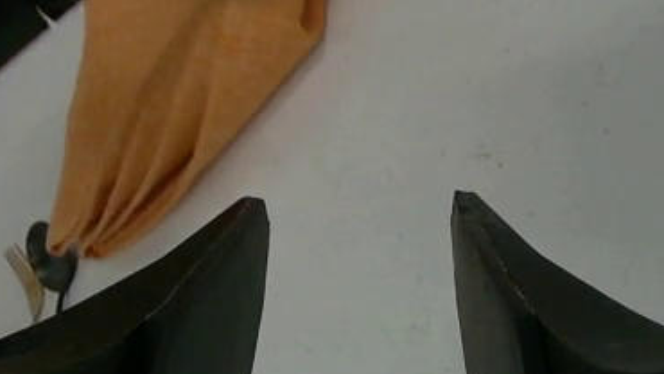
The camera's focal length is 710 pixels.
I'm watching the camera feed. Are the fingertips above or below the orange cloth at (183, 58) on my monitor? In the image, the fingertips are below the orange cloth at (183, 58).
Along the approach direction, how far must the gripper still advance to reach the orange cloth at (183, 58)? About 220 mm along the axis.
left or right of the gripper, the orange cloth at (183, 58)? Left.
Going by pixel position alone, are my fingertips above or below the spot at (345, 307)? The fingertips appear above the spot at (345, 307) in the camera image.
